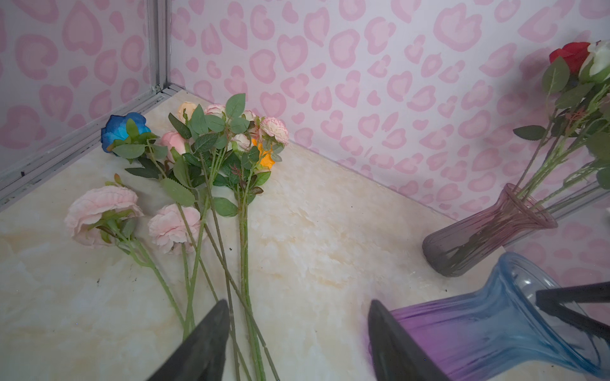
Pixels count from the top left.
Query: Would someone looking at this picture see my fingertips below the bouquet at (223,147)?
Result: Yes.
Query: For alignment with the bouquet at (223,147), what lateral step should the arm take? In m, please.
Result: Left by 0.136 m.
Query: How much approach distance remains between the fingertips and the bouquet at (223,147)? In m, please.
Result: 0.342 m.
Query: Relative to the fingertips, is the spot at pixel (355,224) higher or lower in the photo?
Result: Higher.
